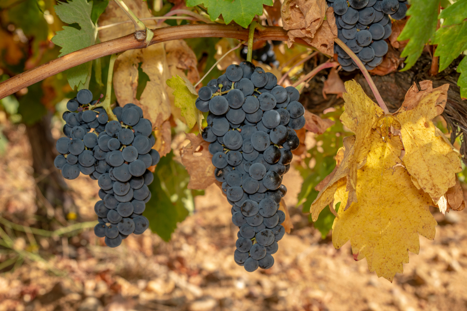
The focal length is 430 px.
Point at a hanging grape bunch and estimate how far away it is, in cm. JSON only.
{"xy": [251, 153], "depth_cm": 36.6}
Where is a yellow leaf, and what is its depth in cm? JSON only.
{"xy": [384, 210], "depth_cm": 37.7}
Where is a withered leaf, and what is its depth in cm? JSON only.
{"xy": [198, 162], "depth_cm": 41.1}
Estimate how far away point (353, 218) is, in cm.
37.7
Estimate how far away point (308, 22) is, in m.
0.371
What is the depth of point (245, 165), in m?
0.373
